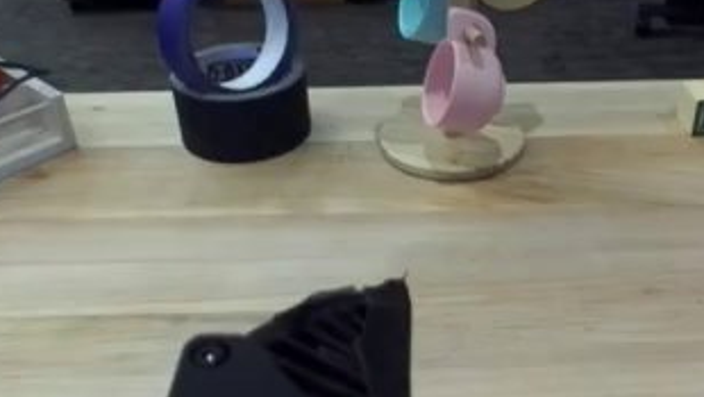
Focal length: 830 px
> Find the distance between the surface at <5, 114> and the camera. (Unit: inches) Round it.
approx. 23 in
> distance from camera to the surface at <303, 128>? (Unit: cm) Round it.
approx. 60 cm
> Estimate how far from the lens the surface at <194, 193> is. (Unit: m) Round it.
approx. 0.55 m
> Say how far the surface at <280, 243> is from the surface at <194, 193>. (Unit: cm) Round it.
approx. 8 cm
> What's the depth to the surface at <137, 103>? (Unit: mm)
approx. 665 mm
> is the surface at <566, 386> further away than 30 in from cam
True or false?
false
